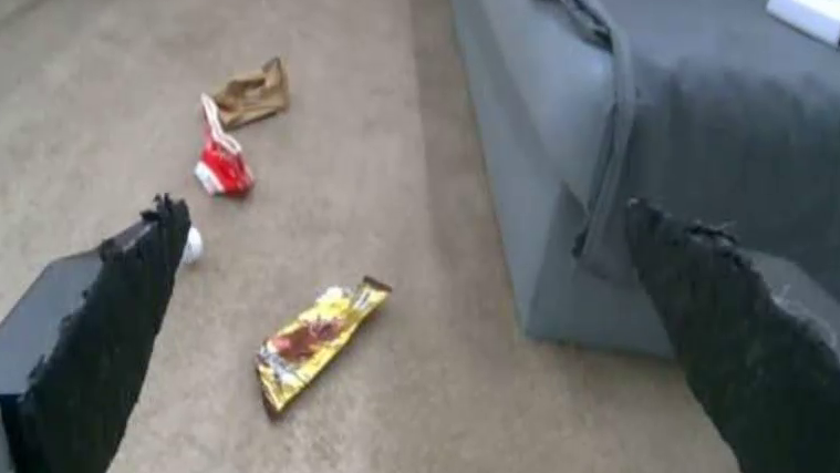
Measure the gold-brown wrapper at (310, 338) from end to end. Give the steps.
True span ≈ 19.9 cm
Opposite edges: (261, 389), (371, 278)
Span in the image = sqrt((371 - 261)^2 + (389 - 278)^2) = 156 px
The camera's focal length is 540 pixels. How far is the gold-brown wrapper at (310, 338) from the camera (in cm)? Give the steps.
Distance from the camera = focal length * true span / span in the image = 540 * 19.9 / 156 = 68.9 cm
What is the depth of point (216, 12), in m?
1.462
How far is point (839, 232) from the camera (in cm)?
54.8
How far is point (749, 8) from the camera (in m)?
0.695
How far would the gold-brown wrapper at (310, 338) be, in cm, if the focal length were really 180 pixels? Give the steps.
Distance from the camera = focal length * true span / span in the image = 180 * 19.9 / 156 = 23.0 cm
